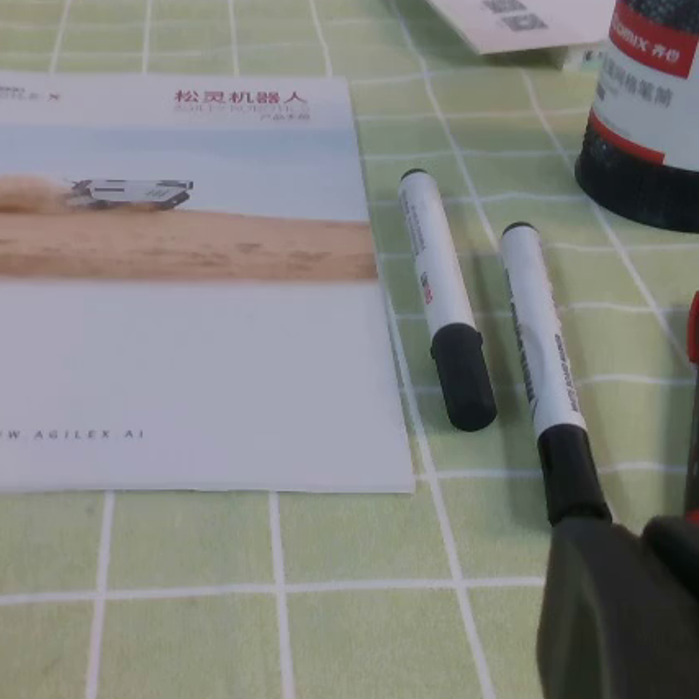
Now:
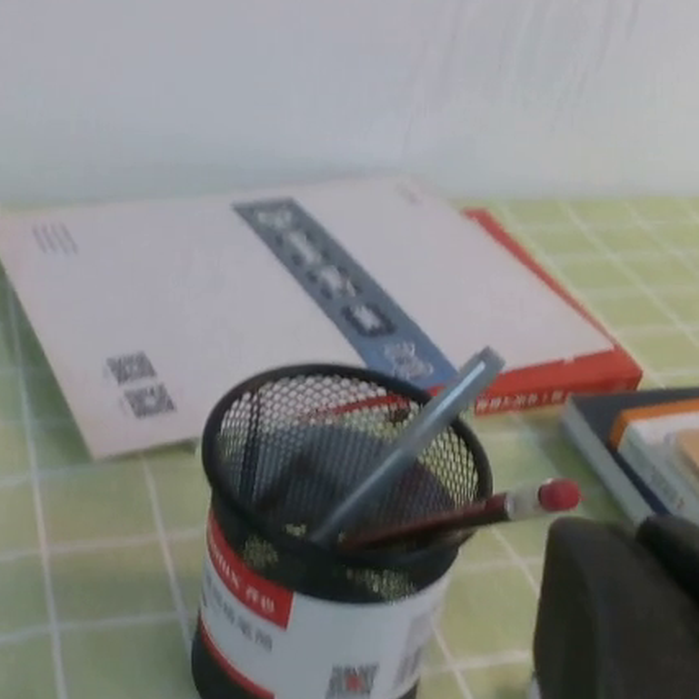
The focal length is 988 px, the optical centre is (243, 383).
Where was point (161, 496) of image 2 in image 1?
[535, 91]
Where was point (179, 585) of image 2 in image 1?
[558, 138]
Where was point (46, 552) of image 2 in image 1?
[442, 116]
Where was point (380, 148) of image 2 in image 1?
out of view
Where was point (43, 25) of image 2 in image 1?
out of view
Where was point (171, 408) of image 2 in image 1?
[543, 26]
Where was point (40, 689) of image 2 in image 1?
[451, 181]
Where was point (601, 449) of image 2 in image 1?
out of view
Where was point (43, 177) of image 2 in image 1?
out of view
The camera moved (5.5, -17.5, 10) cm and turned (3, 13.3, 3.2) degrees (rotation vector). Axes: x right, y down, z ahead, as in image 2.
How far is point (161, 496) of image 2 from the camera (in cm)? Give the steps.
In image 1: (535, 91)
Lens distortion: small
With the camera's turn undone = (535, 91) rotated by (-3, -13.3, -3.2) degrees = (281, 148)
Shift in y = 148 − 496 = -348 px
Pixels from centre = 148 − 383 = -235 px
Depth = (focal length × move down − pixels from centre × move ahead) / shift = (988 × (-17.5) − (-235) × 10) / (-348) = (-17290 − (-2350)) / (-348) = -14940 / (-348) = 42.9 cm
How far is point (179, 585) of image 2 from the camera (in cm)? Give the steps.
In image 1: (558, 138)
Lens distortion: small
With the camera's turn undone = (558, 138) rotated by (-3, -13.3, -3.2) degrees = (305, 192)
Shift in y = 192 − 585 = -393 px
Pixels from centre = 192 − 383 = -191 px
Depth = (focal length × move down − pixels from centre × move ahead) / shift = (988 × (-17.5) − (-191) × 10) / (-393) = (-17290 − (-1910)) / (-393) = -15380 / (-393) = 39.1 cm
